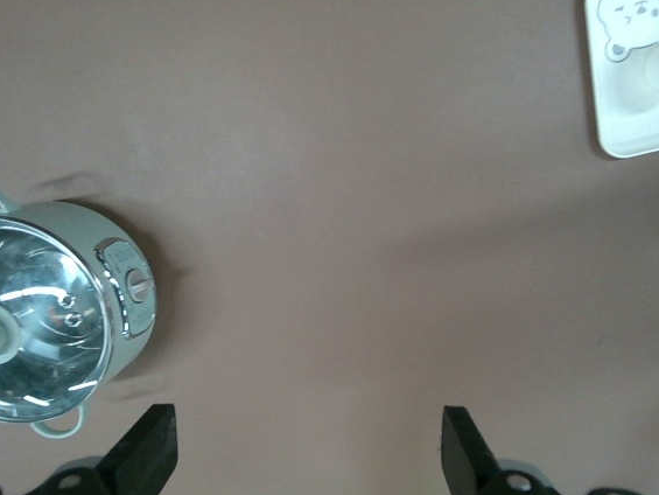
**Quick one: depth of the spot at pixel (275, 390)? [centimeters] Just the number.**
65.0

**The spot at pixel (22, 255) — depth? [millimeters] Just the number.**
536

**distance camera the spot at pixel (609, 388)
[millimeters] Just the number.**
634

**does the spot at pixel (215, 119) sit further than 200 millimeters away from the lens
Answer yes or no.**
yes

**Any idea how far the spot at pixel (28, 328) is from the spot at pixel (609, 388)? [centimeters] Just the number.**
77.4

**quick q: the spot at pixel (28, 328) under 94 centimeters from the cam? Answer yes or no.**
yes

